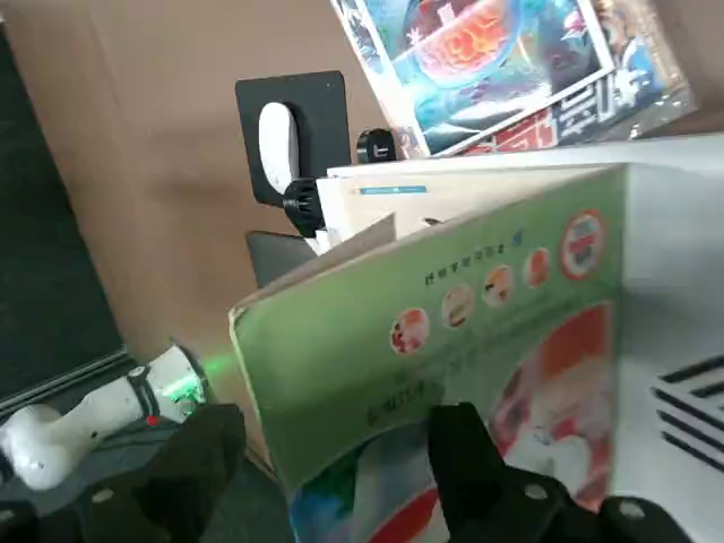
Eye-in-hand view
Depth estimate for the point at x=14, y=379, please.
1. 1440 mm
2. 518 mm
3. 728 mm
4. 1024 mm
1
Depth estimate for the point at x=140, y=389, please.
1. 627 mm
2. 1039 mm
2
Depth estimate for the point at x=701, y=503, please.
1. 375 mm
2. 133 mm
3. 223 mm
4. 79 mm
3
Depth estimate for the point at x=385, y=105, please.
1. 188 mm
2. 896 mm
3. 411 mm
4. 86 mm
3
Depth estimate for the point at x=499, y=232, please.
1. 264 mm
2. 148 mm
2
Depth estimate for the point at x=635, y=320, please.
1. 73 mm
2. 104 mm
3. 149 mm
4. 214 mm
4
